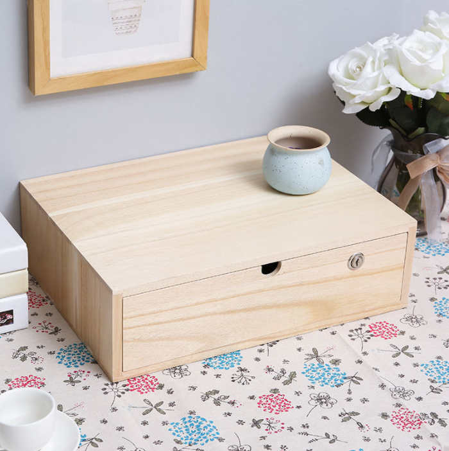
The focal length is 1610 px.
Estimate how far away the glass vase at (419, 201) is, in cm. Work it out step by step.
Endpoints: (422, 134), (422, 235)
Real size ≈ 12.5 cm
Size in the image = 235 - 134 = 101 px
Distance from the camera = focal length × real size / size in the image = 1610 × 12.5 / 101 = 199.3 cm
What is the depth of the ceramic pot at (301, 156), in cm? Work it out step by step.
Endpoints: (262, 163), (331, 163)
Real size ≈ 8.1 cm
Size in the image = 331 - 262 = 69 px
Distance from the camera = focal length × real size / size in the image = 1610 × 8.1 / 69 = 189.0 cm
